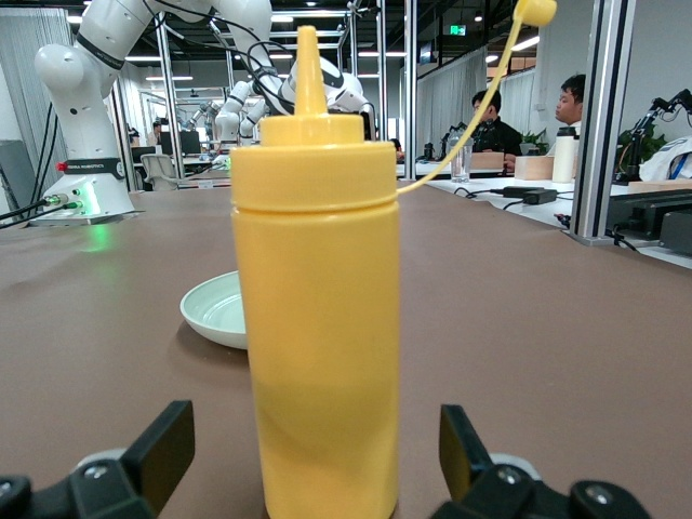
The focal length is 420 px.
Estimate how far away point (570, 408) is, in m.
0.259
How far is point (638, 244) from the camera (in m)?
0.656
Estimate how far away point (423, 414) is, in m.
0.257
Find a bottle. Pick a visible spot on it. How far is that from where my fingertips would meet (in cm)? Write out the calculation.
Where the fingertips would meet: pixel (321, 413), depth ≈ 16.4 cm
Bottle: pixel (316, 205), depth ≈ 12.9 cm
Ahead = object depth − fingertip depth = 12.9 − 16.4 = -3.5 cm
Right of the fingertips ≈ 0.1 cm
Down from the fingertips ≈ -7.7 cm
Distance = √(ahead² + right² + down²) = √((-3.5)² + 0.1² + (-7.7)²) = 8.5 cm
